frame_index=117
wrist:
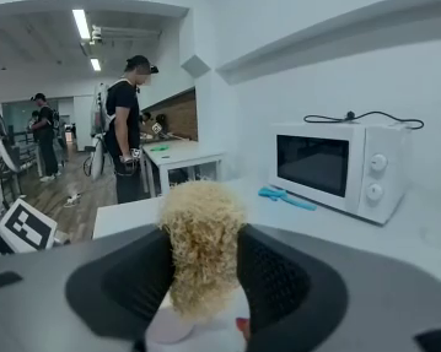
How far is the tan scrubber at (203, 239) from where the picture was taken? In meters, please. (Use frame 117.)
0.110

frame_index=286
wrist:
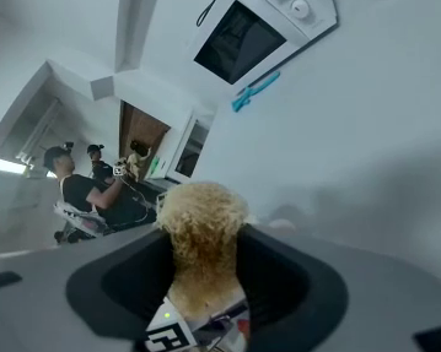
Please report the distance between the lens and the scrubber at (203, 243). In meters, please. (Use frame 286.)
0.111

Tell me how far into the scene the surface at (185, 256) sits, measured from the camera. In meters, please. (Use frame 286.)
0.111

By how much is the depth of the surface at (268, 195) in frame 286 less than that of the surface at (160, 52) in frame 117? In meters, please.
2.528

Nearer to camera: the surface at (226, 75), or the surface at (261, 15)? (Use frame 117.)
surface at (261, 15)

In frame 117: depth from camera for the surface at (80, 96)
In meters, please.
4.116

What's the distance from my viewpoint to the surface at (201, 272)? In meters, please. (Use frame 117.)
0.110

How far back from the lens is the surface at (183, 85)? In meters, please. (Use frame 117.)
2.266

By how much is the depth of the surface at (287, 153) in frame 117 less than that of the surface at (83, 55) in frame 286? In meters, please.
0.440

